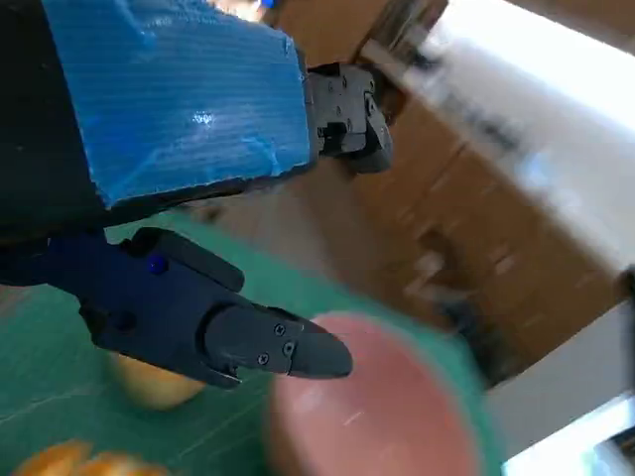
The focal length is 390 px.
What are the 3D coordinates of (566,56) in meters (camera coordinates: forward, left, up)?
(1.976, -1.282, 0.948)

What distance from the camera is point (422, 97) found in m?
2.473

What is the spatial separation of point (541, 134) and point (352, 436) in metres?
2.145

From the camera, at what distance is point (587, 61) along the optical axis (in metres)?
1.878

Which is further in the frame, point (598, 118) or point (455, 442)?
point (598, 118)

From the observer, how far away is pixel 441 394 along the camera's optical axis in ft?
1.243

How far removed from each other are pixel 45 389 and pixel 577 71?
2.405 meters

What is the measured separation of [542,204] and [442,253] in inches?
21.12

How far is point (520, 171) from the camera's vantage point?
2006 mm

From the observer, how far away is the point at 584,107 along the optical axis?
1.864 m

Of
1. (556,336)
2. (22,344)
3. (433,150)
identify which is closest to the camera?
(22,344)

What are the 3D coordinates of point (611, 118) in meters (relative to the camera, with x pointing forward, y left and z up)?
(1.762, -1.352, 0.559)

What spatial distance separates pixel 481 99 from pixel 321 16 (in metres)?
1.246

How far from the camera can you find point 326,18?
271.5cm

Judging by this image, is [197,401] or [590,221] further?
[590,221]

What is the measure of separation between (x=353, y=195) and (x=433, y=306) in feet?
3.577

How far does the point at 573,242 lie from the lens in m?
1.630

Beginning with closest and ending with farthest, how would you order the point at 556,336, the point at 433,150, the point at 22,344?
the point at 22,344
the point at 556,336
the point at 433,150

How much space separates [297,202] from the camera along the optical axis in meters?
2.168

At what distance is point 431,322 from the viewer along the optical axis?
1.808m

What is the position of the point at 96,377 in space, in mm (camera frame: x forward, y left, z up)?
(308, 175, -109)

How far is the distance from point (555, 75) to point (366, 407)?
7.407 feet
